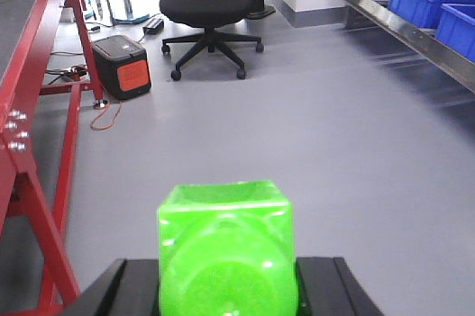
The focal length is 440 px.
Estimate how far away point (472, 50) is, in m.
1.822
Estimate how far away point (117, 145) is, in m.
2.053
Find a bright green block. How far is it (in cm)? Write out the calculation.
Location: (229, 293)
Opposite edges: (160, 294), (296, 286)
Apparent span = √((296 - 160)² + (294 - 286)²) = 136 px
True span ≈ 2.8 cm
Depth = focal length × true span / apparent span = 440 × 2.8 / 136 = 9.1 cm
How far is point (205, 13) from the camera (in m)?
2.273
